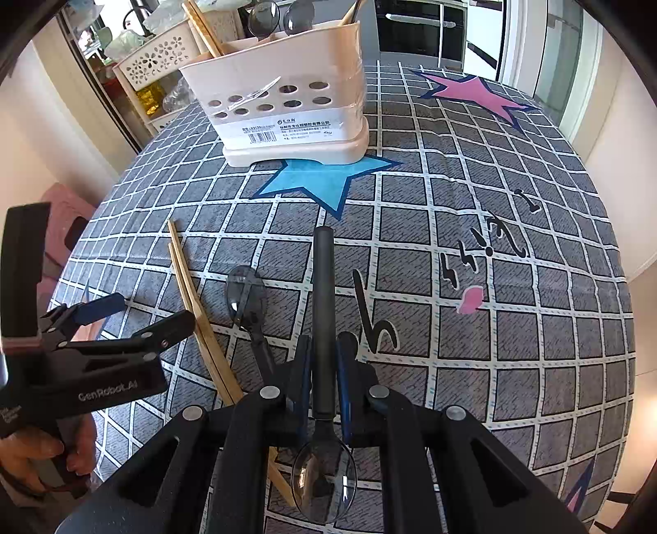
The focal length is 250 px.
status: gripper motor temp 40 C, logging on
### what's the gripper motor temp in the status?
40 C

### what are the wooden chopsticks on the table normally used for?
picking up food

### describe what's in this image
A gripper is over a round table with a grey checkered cloth, with spoons and chopsticks lying on it, a light plastic utensil holder at the far side, and a hand holding another black device at the left.

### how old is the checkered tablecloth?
can't tell from the photo

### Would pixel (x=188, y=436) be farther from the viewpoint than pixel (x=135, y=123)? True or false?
false

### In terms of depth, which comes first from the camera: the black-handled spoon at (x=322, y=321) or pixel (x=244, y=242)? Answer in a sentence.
Of the black-handled spoon at (x=322, y=321) and pixel (x=244, y=242), the lower depth value goes to the black-handled spoon at (x=322, y=321).

